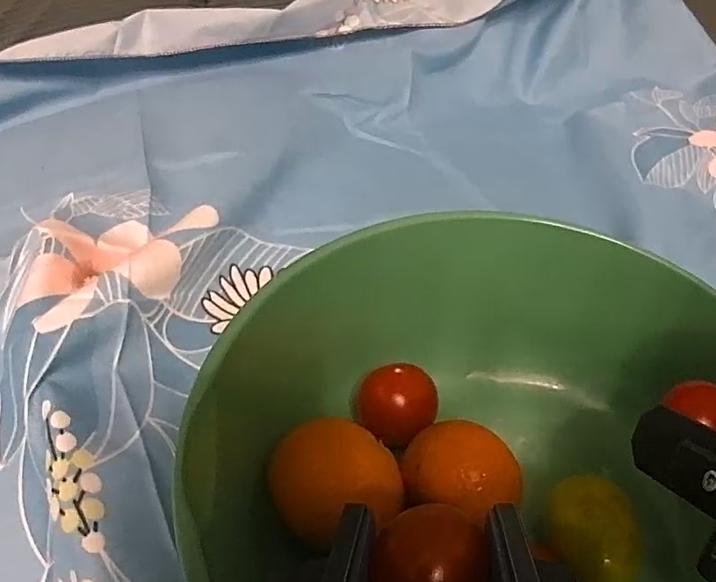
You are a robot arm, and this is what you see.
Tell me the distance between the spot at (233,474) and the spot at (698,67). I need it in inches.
24.5
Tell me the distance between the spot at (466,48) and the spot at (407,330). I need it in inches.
15.2
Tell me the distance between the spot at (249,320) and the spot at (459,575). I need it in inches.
3.5
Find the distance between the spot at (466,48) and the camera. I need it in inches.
19.2
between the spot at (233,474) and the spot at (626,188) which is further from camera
spot at (626,188)
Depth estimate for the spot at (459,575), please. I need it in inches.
3.8
